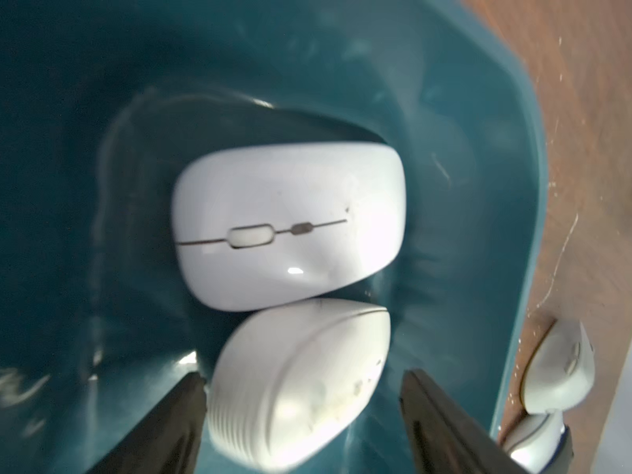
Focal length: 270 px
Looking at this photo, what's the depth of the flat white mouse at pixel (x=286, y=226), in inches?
3.6 inches.

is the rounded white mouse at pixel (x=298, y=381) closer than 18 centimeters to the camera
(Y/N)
Y.

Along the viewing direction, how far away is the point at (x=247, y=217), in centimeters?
8.5 centimeters.

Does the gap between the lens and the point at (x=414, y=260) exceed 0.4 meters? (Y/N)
N.

